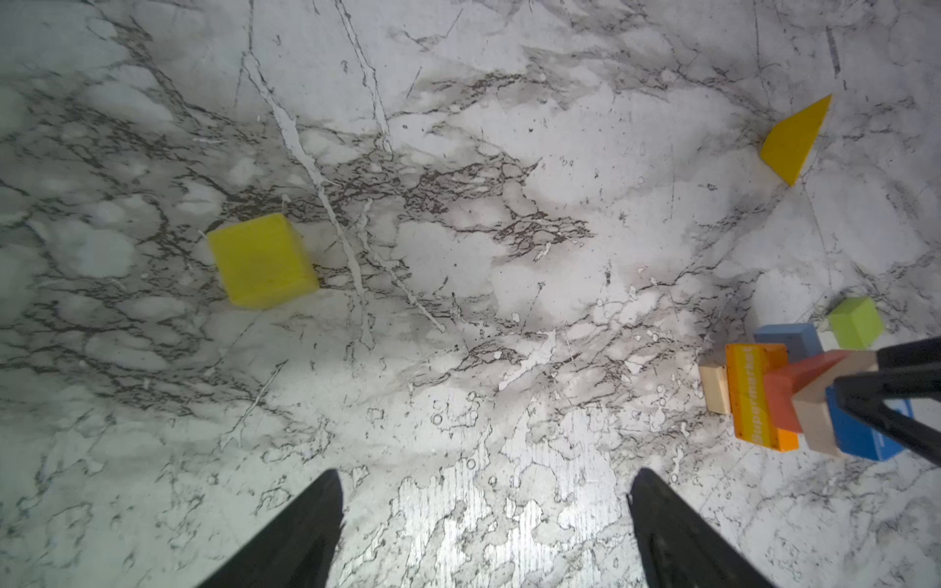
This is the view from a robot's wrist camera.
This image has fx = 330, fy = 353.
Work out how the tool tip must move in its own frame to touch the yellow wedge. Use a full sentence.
In gripper coordinates, the offset from the fingertips to the yellow wedge is 23.2 cm right, 7.9 cm up and 20.3 cm forward.
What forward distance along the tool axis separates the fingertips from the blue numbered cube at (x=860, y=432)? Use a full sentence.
The blue numbered cube at (x=860, y=432) lies ahead of the gripper tips, along the gripper axis, by 4.5 cm.
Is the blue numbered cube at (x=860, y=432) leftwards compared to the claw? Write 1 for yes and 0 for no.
0
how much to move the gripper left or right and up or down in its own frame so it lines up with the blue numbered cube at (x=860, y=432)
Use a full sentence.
To line the gripper up with the blue numbered cube at (x=860, y=432) in its own frame, it should move 17.2 cm right and 2.8 cm down.
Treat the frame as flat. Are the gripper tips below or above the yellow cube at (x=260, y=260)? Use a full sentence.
The gripper tips appear below the yellow cube at (x=260, y=260) in the frame.
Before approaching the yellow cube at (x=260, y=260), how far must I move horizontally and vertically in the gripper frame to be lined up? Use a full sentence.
Aligning the claw with the yellow cube at (x=260, y=260) in gripper coordinates takes 9.3 cm left and 4.0 cm up.
